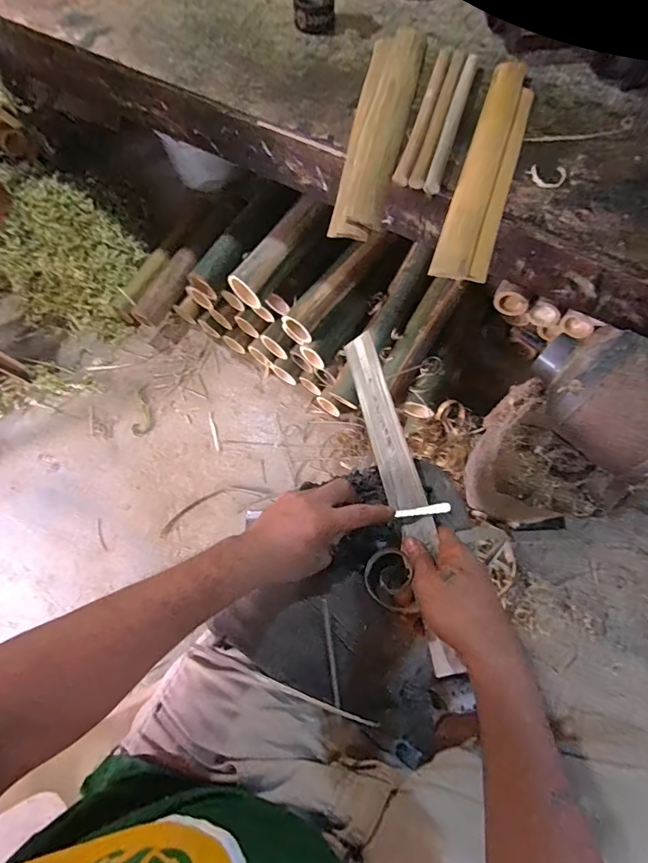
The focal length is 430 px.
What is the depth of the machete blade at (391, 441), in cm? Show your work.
Edge pixels: (358, 336), (430, 552)
True size ≈ 25.8 cm
Apparent size = √((430 - 358)² + (552 - 336)²) = 228 px
Depth = focal length × true size / apparent size = 430 × 25.8 / 228 = 48.7 cm
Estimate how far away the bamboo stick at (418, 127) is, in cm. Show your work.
Edge pixels: (446, 50), (398, 185)
True size ≈ 19.9 cm
Apparent size = √((446 - 398)² + (185 - 50)²) = 143 px
Depth = focal length × true size / apparent size = 430 × 19.9 / 143 = 59.8 cm
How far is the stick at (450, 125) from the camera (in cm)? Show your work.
Edge pixels: (473, 54), (428, 195)
True size ≈ 20.3 cm
Apparent size = √((473 - 428)² + (195 - 54)²) = 148 px
Depth = focal length × true size / apparent size = 430 × 20.3 / 148 = 59.0 cm
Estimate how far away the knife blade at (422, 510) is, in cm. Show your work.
Edge pixels: (394, 516), (451, 507)
True size ≈ 5.7 cm
Apparent size = √((451 - 394)² + (516 - 507)²) = 58 px
Depth = focal length × true size / apparent size = 430 × 5.7 / 58 = 42.3 cm
